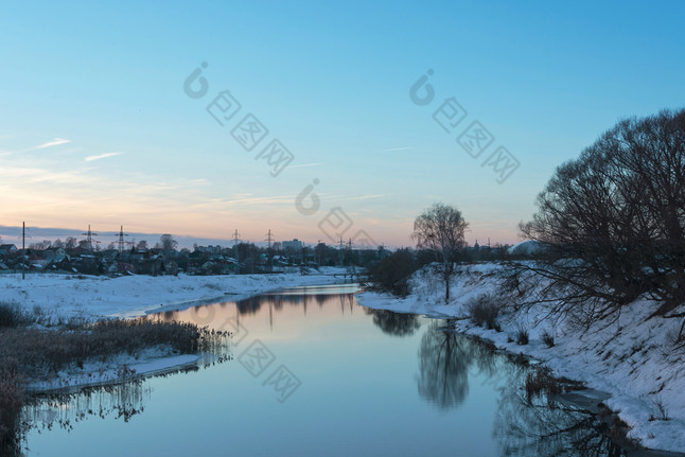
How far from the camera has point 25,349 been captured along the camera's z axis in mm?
19349

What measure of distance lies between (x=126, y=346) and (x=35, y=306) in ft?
52.9

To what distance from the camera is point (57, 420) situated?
1466 cm

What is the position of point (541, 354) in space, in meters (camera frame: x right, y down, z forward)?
(7.96, 5.05, 22.42)

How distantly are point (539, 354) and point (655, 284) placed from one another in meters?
6.19

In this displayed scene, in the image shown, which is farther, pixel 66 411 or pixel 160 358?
pixel 160 358

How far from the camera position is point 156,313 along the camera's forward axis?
4305cm

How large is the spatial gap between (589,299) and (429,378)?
675 cm

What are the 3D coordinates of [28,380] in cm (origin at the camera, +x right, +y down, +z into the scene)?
(-963, 465, 1729)

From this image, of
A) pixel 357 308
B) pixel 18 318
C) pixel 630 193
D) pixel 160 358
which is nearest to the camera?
pixel 630 193

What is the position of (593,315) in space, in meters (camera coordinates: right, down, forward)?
(9.59, 3.33, 21.41)

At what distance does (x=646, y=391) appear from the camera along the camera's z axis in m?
14.4

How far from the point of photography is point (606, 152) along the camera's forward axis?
2105cm

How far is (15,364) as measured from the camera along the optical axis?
1739 centimetres

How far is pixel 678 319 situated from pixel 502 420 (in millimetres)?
6685

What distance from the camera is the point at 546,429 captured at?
538 inches

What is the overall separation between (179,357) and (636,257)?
1768cm

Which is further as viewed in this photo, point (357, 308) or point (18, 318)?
point (357, 308)

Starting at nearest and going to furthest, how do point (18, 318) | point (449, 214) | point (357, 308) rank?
point (18, 318)
point (357, 308)
point (449, 214)

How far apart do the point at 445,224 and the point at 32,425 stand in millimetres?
50093

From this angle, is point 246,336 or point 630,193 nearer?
point 630,193

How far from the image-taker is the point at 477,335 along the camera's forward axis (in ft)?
97.3

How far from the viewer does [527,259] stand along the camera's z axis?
76.5 feet
